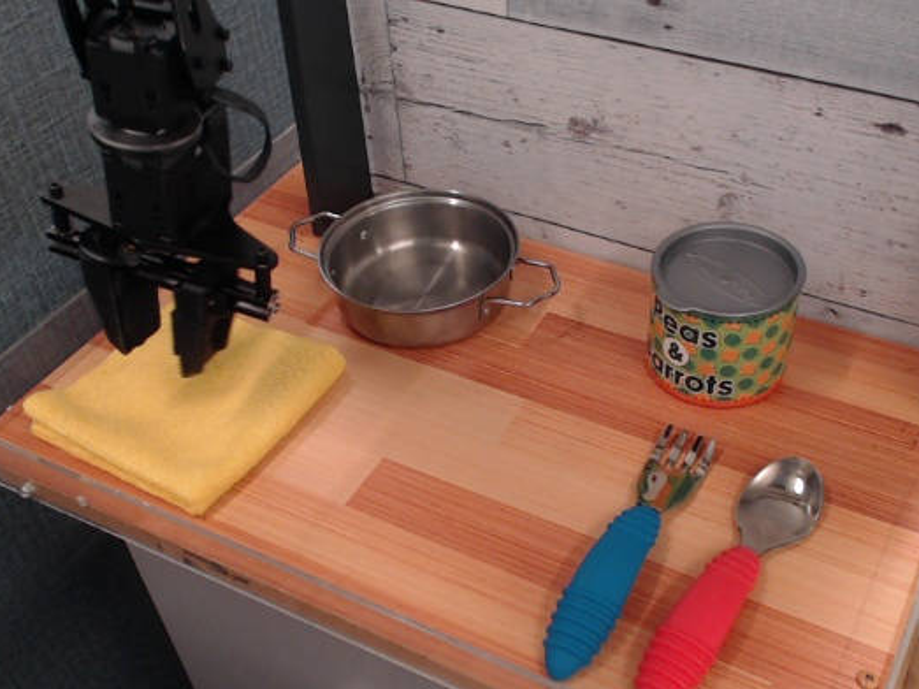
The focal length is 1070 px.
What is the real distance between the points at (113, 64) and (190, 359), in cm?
12.7
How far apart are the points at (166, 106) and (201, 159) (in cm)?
3.7
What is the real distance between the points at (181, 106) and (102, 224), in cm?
6.4
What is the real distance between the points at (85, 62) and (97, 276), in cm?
9.0
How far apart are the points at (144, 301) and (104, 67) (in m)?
0.12
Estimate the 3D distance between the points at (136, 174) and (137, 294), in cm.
7.4
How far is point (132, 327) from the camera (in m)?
0.47
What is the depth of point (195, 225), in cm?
43.1
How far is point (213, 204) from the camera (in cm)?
43.9
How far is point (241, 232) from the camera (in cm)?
43.2
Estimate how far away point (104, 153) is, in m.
0.40
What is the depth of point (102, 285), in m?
0.44
